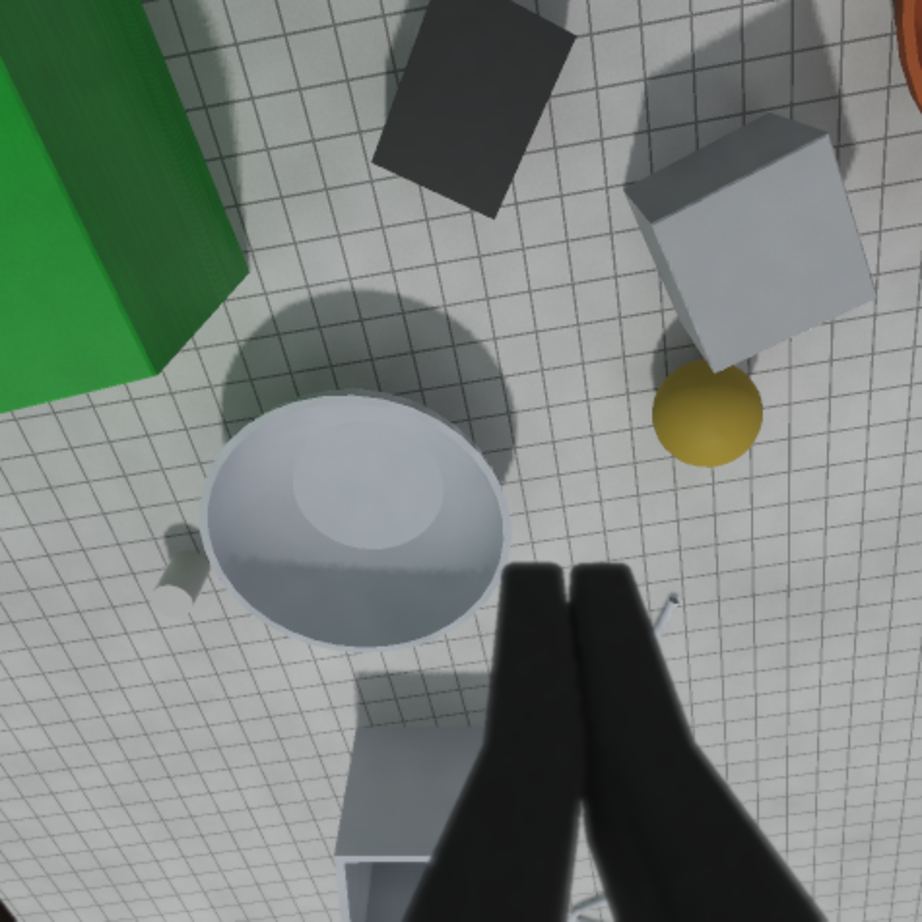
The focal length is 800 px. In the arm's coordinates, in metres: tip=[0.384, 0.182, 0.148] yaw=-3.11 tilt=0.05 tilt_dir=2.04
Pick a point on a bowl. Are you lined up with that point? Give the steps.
Bowl: at (356, 521)
Where the gripper would land: (513, 248)
Error right in the picture ≈ -0.064 m
Error up in the picture ≈ -0.113 m
Picture right, in the arm's axes = (cos(yaw), sin(yaw)) = (cos(-3.11), sin(-3.11)) = (-1.000, -0.032)
Picture up, in the arm's axes = (-sin(yaw), cos(yaw)) = (0.032, -1.000)
Move = error right × picture right + error up × picture up = -0.064 × (-1.000, -0.032) + (-0.113) × (0.032, -1.000) = (0.060, 0.115) m
New position = tip + move = (0.384, 0.182) + (0.060, 0.115) = (0.444, 0.297) m
Distance to move = √(0.060² + 0.115²) = 0.130 m
Lined up (within 0.02 m)? 0.130 ≥ 0.02, so no
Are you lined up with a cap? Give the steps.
Cap: at (181, 585)
Where the gripper would land: (513, 248)
Error right in the picture ≈ -0.132 m
Error up in the picture ≈ -0.132 m
Picture right, in the arm's axes = (cos(yaw), sin(yaw)) = (cos(-3.11), sin(-3.11)) = (-1.000, -0.032)
Picture up, in the arm's axes = (-sin(yaw), cos(yaw)) = (0.032, -1.000)
Move = error right × picture right + error up × picture up = -0.132 × (-1.000, -0.032) + (-0.132) × (0.032, -1.000) = (0.128, 0.136) m
New position = tip + move = (0.384, 0.182) + (0.128, 0.136) = (0.512, 0.318) m
Distance to move = √(0.128² + 0.136²) = 0.187 m
Lined up (within 0.02 m)? 0.187 ≥ 0.02, so no
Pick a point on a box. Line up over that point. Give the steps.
Box: at (35, 204)
Where the gripper would land: (513, 248)
Error right in the picture ≈ -0.113 m
Error up in the picture ≈ 0.033 m
Picture right, in the arm's axes = (cos(yaw), sin(yaw)) = (cos(-3.11), sin(-3.11)) = (-1.000, -0.032)
Picture up, in the arm's axes = (-sin(yaw), cos(yaw)) = (0.032, -1.000)
Move = error right × picture right + error up × picture up = -0.113 × (-1.000, -0.032) + 0.033 × (0.032, -1.000) = (0.114, -0.029) m
New position = tip + move = (0.384, 0.182) + (0.114, -0.029) = (0.498, 0.153) m
Distance to move = √(0.114² + (-0.029)²) = 0.118 m
Already lined up (within 0.02 m)? 0.118 ≥ 0.02, so no
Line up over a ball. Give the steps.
Ball: at (707, 414)
Where the gripper would land: (513, 248)
Error right in the picture ≈ 0.067 m
Error up in the picture ≈ -0.047 m
Picture right, in the arm's axes = (cos(yaw), sin(yaw)) = (cos(-3.11), sin(-3.11)) = (-1.000, -0.032)
Picture up, in the arm's axes = (-sin(yaw), cos(yaw)) = (0.032, -1.000)
Move = error right × picture right + error up × picture up = 0.067 × (-1.000, -0.032) + (-0.047) × (0.032, -1.000) = (-0.069, 0.045) m
New position = tip + move = (0.384, 0.182) + (-0.069, 0.045) = (0.315, 0.227) m
Distance to move = √((-0.069)² + 0.045²) = 0.082 m
Already lined up (within 0.02 m)? 0.082 ≥ 0.02, so no
